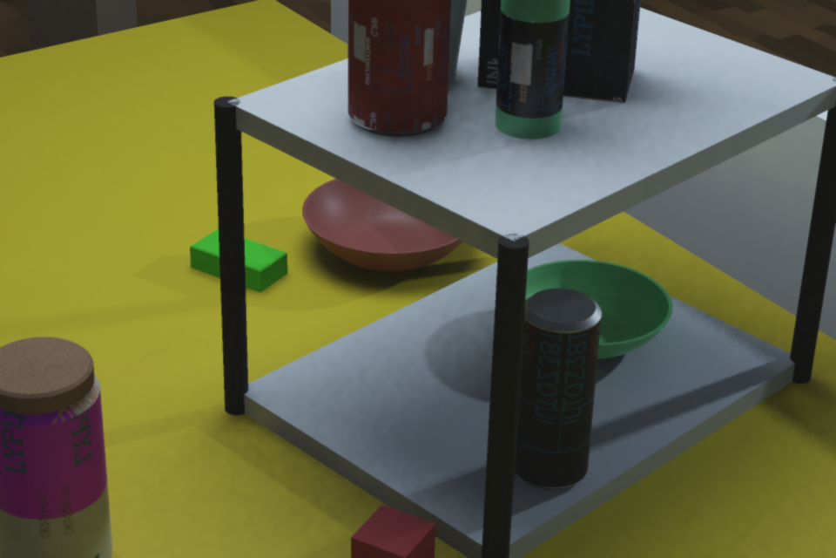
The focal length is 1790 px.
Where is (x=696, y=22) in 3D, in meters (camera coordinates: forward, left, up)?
(3.868, -0.602, 0.555)

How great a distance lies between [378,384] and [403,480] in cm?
12.0

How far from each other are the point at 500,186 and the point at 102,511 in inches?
12.89

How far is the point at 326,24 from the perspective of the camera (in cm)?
380.3

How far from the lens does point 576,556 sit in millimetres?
1192

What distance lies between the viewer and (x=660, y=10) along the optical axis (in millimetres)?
3925

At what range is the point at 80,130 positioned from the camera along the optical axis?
1.739 m

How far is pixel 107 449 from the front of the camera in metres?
1.284

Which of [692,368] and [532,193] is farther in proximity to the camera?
[692,368]

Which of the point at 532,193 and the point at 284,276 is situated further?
the point at 284,276

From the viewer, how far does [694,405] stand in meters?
1.321

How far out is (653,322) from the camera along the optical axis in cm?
139.0

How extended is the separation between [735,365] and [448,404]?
0.230 metres

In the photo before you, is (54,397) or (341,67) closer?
(54,397)

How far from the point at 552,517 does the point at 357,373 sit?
219 millimetres

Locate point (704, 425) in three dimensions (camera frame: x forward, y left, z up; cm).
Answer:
(130.8, -21.0, -10.7)

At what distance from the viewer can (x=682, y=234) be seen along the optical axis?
5.585 feet

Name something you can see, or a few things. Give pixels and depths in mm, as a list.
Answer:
- block [257, 261]: 1481 mm
